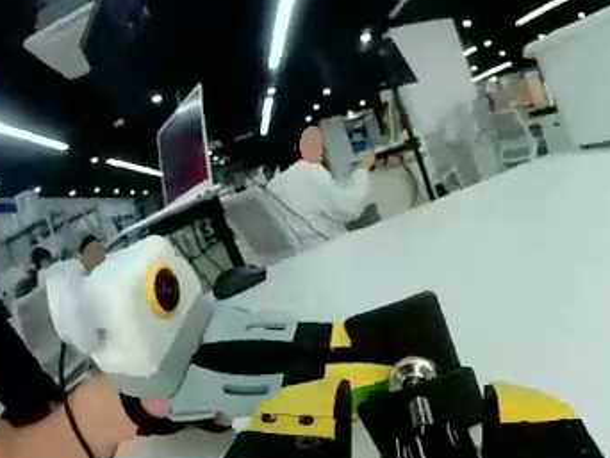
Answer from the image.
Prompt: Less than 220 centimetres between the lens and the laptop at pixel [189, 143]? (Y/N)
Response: Y

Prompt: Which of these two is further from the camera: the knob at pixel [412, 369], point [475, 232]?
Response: point [475, 232]

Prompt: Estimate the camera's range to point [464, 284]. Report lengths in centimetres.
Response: ~29.4 centimetres

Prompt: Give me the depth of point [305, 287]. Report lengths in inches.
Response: ~19.1 inches

